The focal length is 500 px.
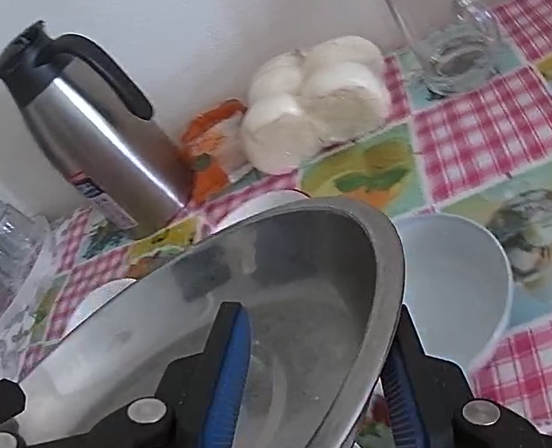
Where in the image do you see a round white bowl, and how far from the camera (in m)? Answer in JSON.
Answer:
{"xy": [462, 279], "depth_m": 0.278}

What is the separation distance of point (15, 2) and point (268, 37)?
1.166 feet

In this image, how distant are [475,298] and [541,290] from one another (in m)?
0.048

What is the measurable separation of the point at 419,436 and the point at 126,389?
0.164 metres

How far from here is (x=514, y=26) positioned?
0.444 metres

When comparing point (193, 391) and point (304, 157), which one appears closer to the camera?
point (193, 391)

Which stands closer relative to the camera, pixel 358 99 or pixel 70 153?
pixel 358 99

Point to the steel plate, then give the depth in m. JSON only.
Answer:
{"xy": [296, 371], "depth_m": 0.155}

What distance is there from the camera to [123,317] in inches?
8.86

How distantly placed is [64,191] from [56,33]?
0.969 ft

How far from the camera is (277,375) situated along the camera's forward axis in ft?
0.524

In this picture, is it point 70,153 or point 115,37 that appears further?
point 115,37

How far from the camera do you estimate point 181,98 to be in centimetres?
66.3

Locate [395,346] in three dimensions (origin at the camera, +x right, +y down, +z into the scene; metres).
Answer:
(0.025, 0.026, 0.102)

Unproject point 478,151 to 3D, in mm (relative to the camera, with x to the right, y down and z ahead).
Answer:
(158, -56, 368)

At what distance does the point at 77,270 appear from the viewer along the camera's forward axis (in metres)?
0.651

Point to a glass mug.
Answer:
[442,26]

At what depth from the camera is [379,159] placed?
43.3 centimetres

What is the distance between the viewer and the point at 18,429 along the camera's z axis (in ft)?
0.685

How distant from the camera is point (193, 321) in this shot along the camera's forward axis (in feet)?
0.692
